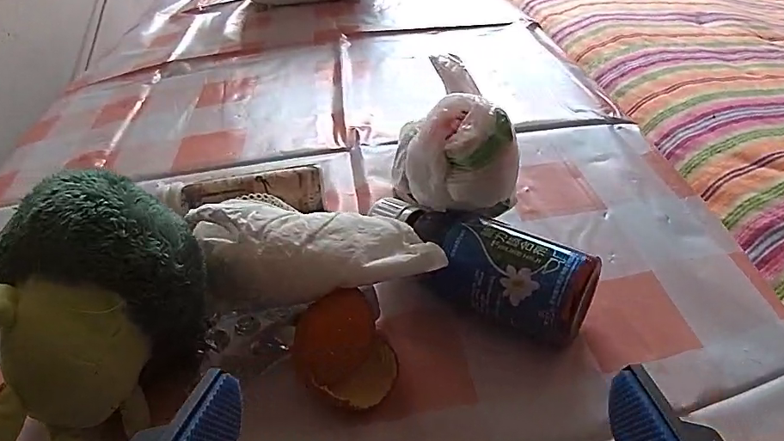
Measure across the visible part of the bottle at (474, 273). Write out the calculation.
True span: about 4.0 cm
Edge pixels: (462, 306), (494, 220)
Span in pixels = sqrt((494 - 462)^2 + (306 - 220)^2) = 92 px
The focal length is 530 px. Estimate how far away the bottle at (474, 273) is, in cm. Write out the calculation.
Depth = focal length * true span / span in pixels = 530 * 4.0 / 92 = 23.0 cm
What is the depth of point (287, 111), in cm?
42.0
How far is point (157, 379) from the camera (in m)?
0.211
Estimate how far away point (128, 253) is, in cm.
17.0
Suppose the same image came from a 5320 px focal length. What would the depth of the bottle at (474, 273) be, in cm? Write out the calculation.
Depth = focal length * true span / span in pixels = 5320 * 4.0 / 92 = 231.3 cm
